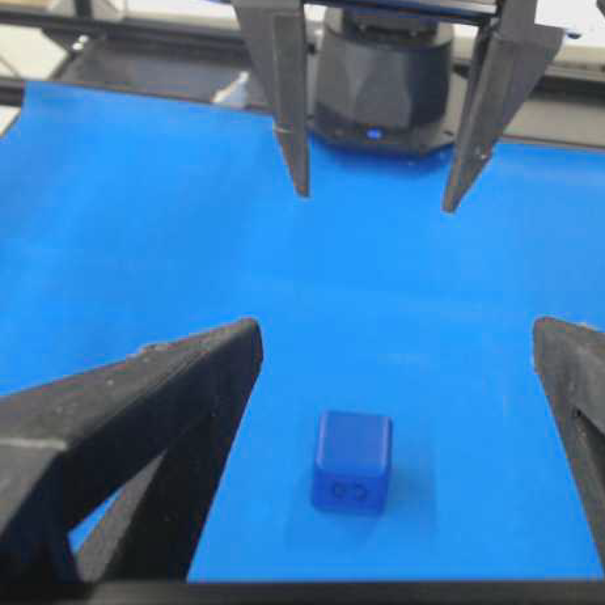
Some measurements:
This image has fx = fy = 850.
Can you estimate how wide the blue block actually is, in m?

0.04 m

Tell me the distance from the viewpoint to the blue block. Measure in m.

0.44 m

